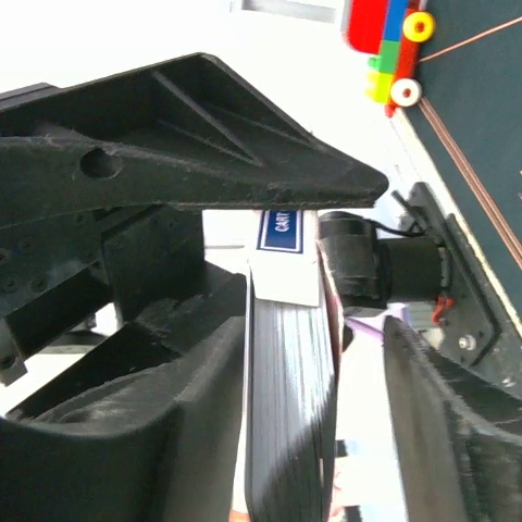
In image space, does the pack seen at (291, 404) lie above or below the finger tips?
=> Below.
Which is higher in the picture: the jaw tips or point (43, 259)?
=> Point (43, 259).
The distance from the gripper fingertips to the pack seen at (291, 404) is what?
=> 0.033 m.
